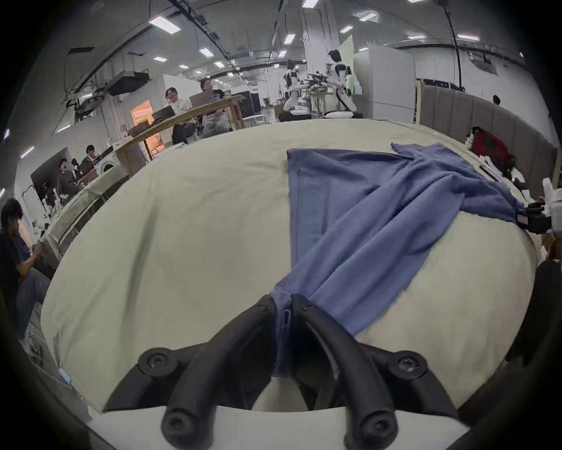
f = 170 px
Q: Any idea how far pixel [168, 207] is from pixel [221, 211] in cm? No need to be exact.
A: approximately 14 cm
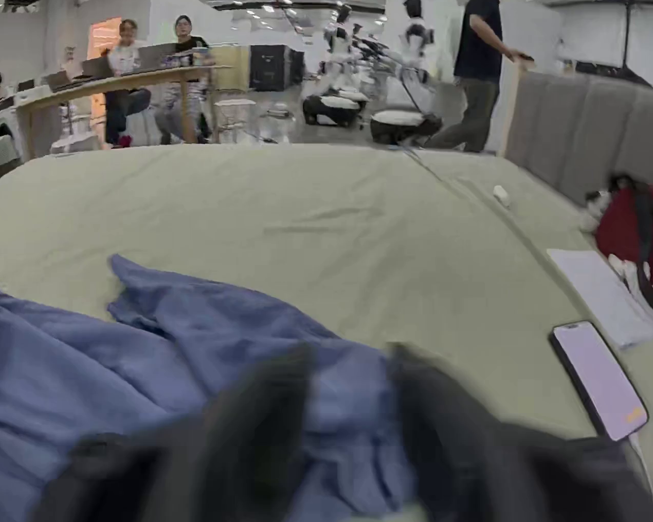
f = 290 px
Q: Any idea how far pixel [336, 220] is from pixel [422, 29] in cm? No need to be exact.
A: approximately 253 cm
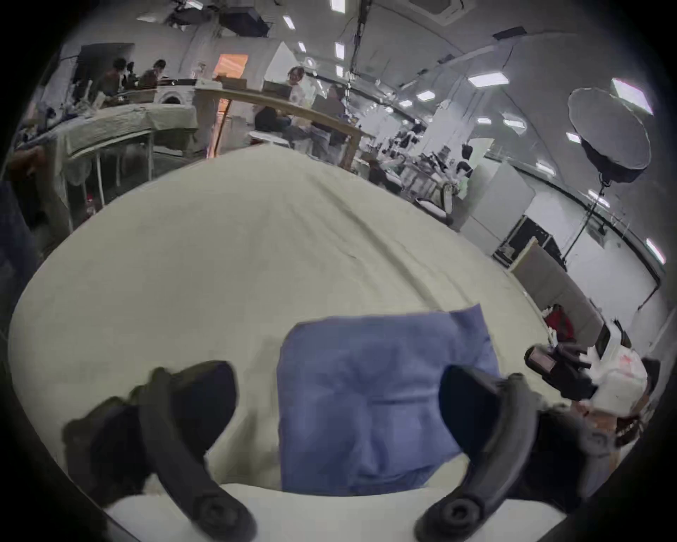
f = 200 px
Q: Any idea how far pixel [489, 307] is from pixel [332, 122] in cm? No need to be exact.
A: approximately 169 cm
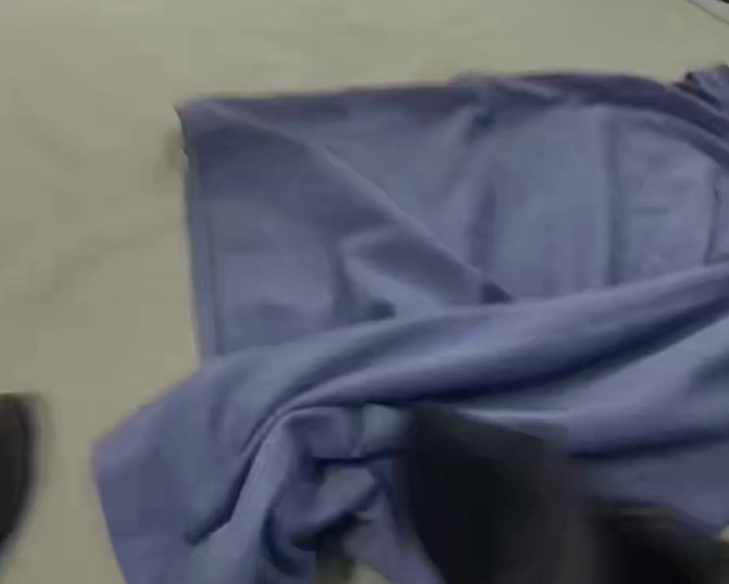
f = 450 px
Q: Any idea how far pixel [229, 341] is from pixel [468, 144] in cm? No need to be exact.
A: approximately 17 cm
